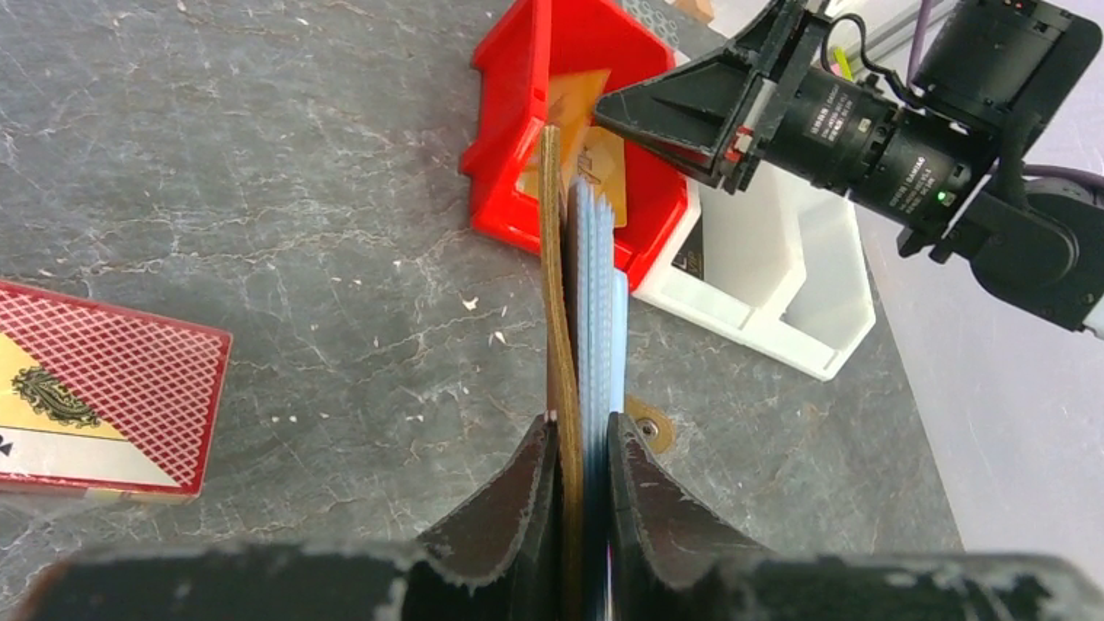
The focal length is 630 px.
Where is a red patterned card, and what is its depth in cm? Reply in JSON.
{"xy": [92, 374], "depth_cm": 21.4}
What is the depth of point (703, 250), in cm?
52.8
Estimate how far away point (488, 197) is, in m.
0.337
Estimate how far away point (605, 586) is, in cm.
11.4
